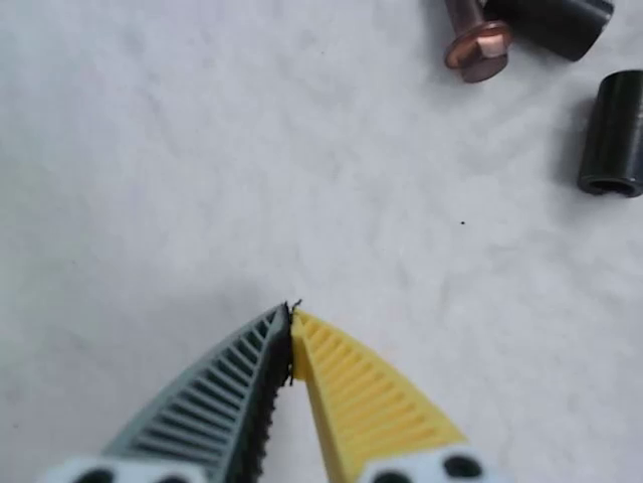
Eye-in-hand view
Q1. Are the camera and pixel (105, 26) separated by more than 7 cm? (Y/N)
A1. Y

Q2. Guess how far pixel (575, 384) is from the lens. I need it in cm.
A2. I'd say 13.4 cm.

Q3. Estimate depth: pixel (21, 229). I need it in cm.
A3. Roughly 14.7 cm from the viewpoint.

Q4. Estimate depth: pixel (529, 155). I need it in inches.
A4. I'd say 5.7 in.

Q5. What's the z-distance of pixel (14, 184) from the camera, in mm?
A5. Its depth is about 150 mm.

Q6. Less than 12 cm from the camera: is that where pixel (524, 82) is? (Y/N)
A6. N

